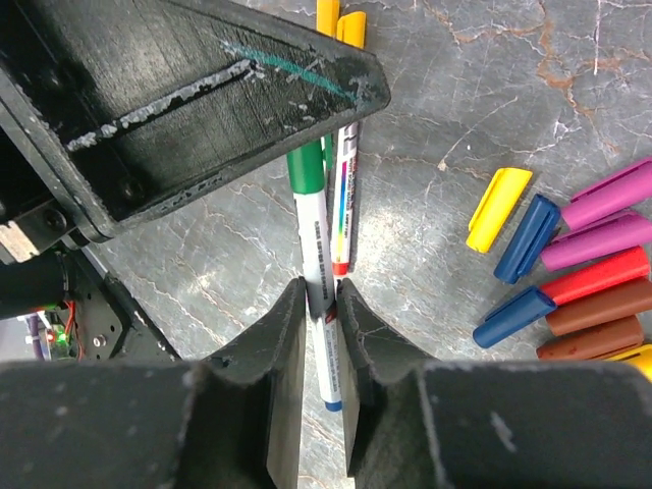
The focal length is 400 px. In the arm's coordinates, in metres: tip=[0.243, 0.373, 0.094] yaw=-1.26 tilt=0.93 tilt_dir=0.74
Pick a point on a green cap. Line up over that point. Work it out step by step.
Green cap: pixel (304, 160)
Spot straight below the gripper: (393, 267)
Gap right in the image ≈ 0.011 m (measured parallel to the ground, though from here the point appears left of the landing spot)
Gap up in the image ≈ 0.044 m
Image right, in the arm's axes = (cos(yaw), sin(yaw)) = (cos(-1.26), sin(-1.26)) = (0.306, -0.952)
Image up, in the arm's axes = (-sin(yaw), cos(yaw)) = (0.952, 0.306)
Move = gap right × image right + gap up × image up = 0.011 × (0.306, -0.952) + 0.044 × (0.952, 0.306) = (0.045, 0.003) m
Target = tip + move = (0.243, 0.373) + (0.045, 0.003) = (0.288, 0.376) m
Length of the move = √(0.045² + 0.003²) = 0.045 m
Lined up before the move (within 0.02 m)? 0.045 ≥ 0.02, so no
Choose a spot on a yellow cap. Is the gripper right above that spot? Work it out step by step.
Yellow cap: pixel (507, 183)
Spot straight below the gripper: (393, 267)
Gap right in the image ≈ 0.058 m
Gap up in the image ≈ 0.042 m
Image right, in the arm's axes = (cos(yaw), sin(yaw)) = (cos(-1.26), sin(-1.26)) = (0.306, -0.952)
Image up, in the arm's axes = (-sin(yaw), cos(yaw)) = (0.952, 0.306)
Move = gap right × image right + gap up × image up = 0.058 × (0.306, -0.952) + 0.042 × (0.952, 0.306) = (0.058, -0.042) m
Target = tip + move = (0.243, 0.373) + (0.058, -0.042) = (0.301, 0.331) m
Length of the move = √(0.058² + (-0.042)²) = 0.072 m
Lined up (within 0.02 m)? 0.072 ≥ 0.02, so no
